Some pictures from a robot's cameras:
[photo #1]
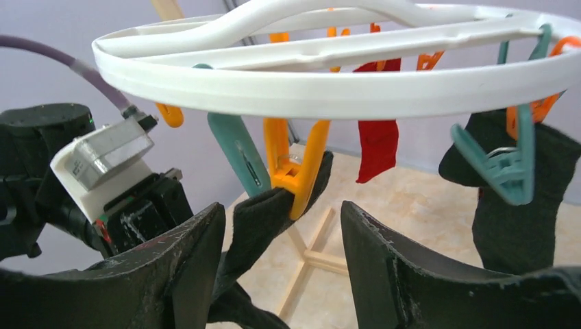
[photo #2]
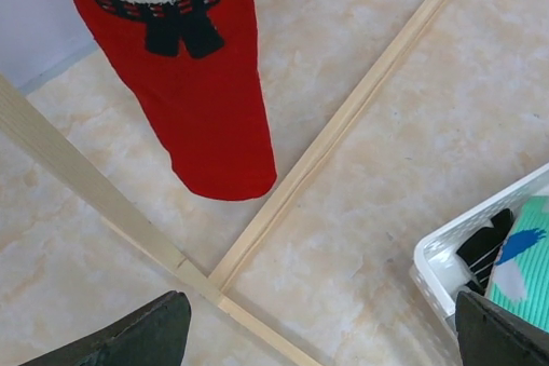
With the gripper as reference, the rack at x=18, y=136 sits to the left.
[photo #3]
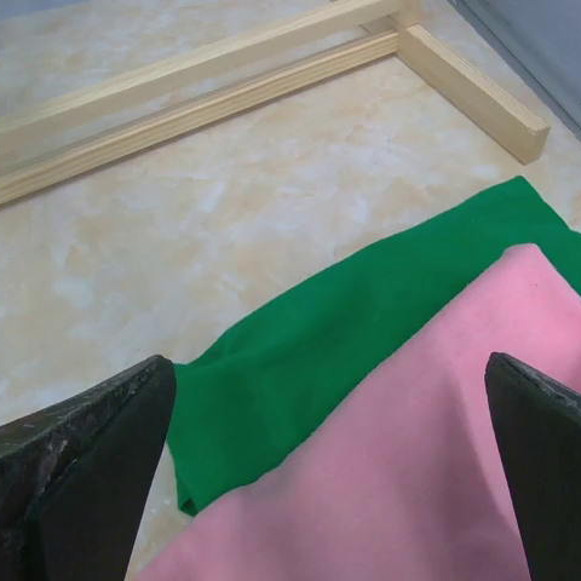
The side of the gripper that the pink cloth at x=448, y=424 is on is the right.
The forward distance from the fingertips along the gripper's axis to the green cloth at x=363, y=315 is 6 cm.
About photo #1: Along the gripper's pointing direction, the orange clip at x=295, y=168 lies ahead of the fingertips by 1 cm.
